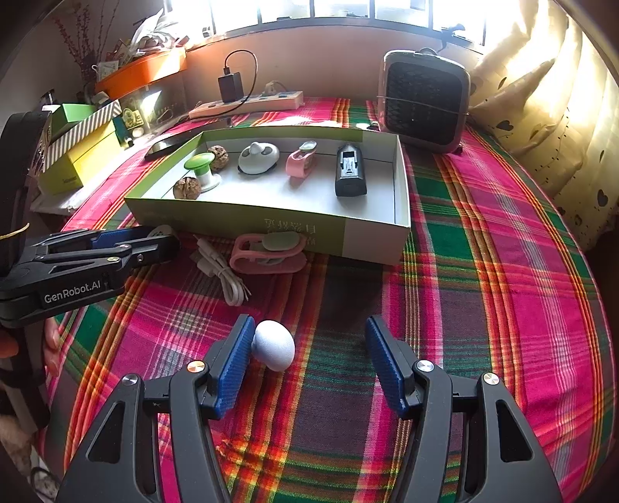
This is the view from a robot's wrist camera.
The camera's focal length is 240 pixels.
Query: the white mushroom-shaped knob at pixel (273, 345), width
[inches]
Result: 0.8 in
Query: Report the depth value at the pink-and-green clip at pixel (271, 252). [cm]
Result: 14.1 cm
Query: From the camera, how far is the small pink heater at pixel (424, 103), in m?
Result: 0.216 m
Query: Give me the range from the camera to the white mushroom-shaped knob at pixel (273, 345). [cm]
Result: 10.3 cm
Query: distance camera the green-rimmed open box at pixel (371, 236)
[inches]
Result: 5.4 in
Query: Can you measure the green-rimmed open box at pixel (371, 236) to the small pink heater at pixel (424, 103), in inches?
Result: 8.6 in
